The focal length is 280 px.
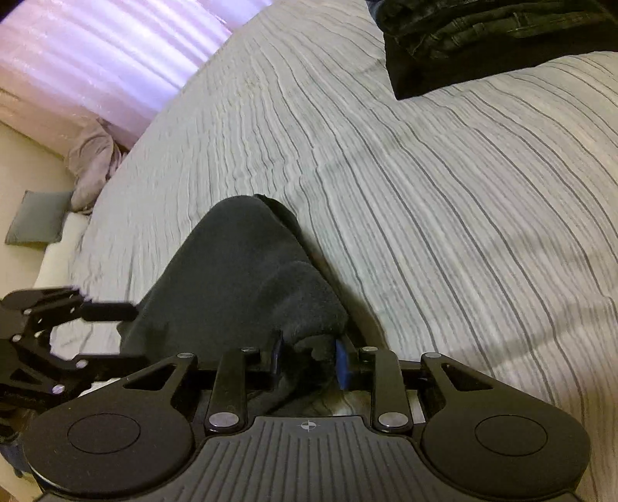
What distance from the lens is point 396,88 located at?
24.2cm

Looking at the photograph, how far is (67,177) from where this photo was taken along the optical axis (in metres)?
1.380

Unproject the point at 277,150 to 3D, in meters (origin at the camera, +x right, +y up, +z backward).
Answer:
(-0.029, 0.148, -0.351)

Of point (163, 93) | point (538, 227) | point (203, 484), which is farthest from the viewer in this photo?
point (163, 93)

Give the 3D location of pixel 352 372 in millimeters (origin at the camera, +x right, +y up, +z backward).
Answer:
(18, -37, -89)

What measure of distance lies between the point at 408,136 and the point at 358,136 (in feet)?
0.188

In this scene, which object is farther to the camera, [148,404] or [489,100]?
[489,100]

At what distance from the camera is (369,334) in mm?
192

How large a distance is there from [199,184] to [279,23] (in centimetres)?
62.2

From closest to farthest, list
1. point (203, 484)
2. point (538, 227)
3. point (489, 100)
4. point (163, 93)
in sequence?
point (203, 484)
point (538, 227)
point (489, 100)
point (163, 93)

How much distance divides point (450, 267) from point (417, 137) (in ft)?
0.426

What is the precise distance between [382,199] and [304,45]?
0.457 meters

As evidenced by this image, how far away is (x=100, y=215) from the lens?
40.92 inches

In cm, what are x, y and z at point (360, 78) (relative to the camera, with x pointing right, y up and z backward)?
(7.9, 24.2, -30.5)

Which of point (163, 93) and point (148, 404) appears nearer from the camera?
point (148, 404)

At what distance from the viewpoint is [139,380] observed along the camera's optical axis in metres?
0.070

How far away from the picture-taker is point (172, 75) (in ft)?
4.079

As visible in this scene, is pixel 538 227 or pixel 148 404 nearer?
pixel 148 404

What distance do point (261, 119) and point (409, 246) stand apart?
0.345 meters

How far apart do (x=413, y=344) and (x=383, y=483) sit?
0.479ft

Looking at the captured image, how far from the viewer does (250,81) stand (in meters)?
0.525

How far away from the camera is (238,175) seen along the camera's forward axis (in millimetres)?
388

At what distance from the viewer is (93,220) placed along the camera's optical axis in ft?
3.658
